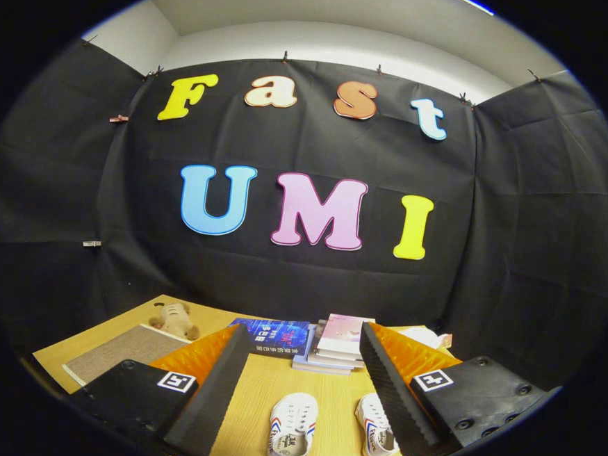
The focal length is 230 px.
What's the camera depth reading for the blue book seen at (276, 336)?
The camera is 0.589 metres from the blue book seen at (276, 336).
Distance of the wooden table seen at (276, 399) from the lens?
I'd say 0.372 metres.
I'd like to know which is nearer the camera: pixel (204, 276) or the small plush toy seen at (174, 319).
The small plush toy seen at (174, 319) is nearer the lens.
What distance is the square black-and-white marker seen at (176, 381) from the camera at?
Approximately 0.055 metres.
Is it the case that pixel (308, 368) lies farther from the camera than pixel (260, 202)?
Nope
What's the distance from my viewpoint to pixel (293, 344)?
0.542 metres from the camera.
